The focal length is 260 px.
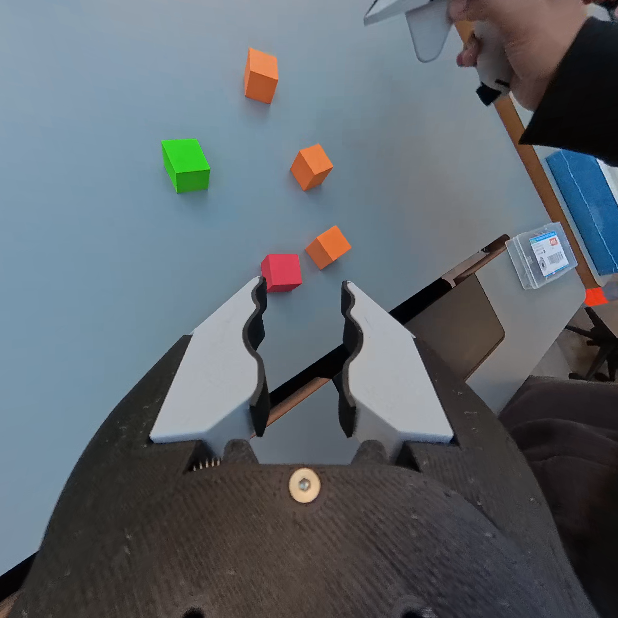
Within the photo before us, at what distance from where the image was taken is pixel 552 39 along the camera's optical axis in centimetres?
21.0

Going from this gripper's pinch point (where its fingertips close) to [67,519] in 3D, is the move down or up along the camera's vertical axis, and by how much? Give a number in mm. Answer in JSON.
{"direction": "down", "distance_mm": 54}

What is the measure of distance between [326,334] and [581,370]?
269.4 centimetres

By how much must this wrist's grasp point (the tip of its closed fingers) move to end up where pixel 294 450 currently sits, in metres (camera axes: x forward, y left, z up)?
(0.053, 0.011, -0.127)

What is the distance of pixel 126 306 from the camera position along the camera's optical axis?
0.177m

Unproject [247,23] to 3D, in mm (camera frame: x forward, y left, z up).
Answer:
(265, 63, 292)

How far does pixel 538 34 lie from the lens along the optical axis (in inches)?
8.33

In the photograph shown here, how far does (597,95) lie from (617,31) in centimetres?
4.0

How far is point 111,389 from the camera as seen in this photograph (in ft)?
0.542

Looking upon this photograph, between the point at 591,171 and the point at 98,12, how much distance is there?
0.667 metres

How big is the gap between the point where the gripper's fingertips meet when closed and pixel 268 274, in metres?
0.062

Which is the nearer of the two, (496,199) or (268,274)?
(268,274)

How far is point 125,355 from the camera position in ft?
0.563

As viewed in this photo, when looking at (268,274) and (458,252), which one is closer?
(268,274)

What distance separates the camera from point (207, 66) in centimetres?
23.8

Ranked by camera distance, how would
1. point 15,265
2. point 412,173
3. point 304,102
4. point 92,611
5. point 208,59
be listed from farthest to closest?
1. point 412,173
2. point 304,102
3. point 208,59
4. point 15,265
5. point 92,611

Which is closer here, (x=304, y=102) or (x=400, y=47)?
(x=304, y=102)

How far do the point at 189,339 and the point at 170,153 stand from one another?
0.162 m

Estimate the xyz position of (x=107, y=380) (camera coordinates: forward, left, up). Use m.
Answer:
(0.165, 0.128, -0.046)

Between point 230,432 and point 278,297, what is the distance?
16.5 centimetres

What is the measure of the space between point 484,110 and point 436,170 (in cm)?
21.4

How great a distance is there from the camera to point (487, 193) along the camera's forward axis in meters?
0.395

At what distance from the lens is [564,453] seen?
209 mm

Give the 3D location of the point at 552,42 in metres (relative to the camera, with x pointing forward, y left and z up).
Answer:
(0.211, -0.199, 0.217)

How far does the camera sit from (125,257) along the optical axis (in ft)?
0.598

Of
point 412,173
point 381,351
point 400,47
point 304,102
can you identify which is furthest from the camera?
point 400,47

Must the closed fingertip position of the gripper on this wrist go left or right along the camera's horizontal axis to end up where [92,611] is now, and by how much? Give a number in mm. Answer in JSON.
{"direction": "left", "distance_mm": 31}
